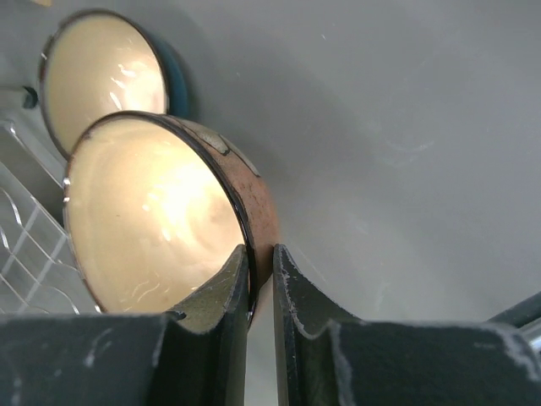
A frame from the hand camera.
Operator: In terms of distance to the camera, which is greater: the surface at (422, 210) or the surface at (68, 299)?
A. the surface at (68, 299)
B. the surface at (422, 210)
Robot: A
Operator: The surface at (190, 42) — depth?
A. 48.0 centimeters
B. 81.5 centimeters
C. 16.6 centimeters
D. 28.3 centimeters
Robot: D
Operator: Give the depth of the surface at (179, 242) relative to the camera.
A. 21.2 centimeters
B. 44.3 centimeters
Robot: A
